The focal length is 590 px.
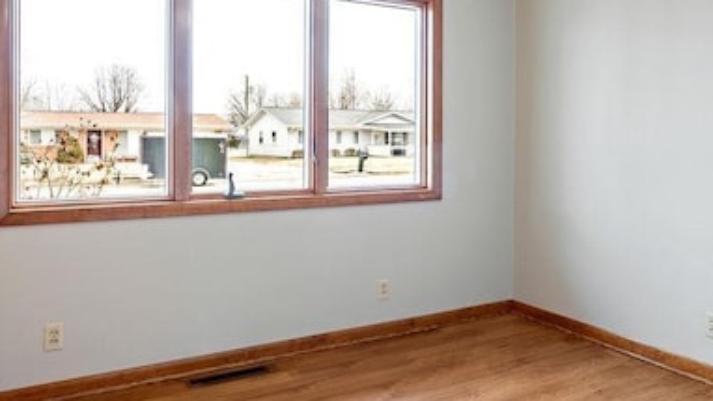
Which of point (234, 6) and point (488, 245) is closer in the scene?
point (234, 6)

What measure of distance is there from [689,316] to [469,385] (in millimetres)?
1238

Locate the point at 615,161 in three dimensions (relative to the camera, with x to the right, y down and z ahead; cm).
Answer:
(155, -24, 351)

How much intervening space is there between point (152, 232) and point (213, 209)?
1.08ft

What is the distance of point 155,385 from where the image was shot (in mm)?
3020

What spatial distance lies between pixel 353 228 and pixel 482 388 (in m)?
1.17

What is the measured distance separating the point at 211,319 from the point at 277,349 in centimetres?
43

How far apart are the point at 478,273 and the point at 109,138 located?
8.27 feet

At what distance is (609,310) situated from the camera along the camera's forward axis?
360 centimetres

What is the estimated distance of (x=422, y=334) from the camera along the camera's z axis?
149 inches

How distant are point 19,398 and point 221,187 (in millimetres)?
1343

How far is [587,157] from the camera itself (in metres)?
3.68

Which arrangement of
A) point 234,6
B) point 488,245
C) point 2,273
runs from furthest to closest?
point 488,245 > point 234,6 > point 2,273

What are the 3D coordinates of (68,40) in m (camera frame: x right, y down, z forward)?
(-1.41, -0.79, 2.82)

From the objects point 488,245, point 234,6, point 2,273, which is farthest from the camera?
point 488,245

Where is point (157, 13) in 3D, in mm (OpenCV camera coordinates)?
(-1042, -980, 3017)

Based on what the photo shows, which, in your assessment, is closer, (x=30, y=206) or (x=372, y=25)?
(x=30, y=206)

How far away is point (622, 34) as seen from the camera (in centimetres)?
338

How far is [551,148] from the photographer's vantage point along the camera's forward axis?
12.8 ft

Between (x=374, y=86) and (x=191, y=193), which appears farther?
(x=374, y=86)

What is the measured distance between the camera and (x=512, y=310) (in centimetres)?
427

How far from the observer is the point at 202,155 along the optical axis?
10.6 feet

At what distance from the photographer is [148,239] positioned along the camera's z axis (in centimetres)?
301
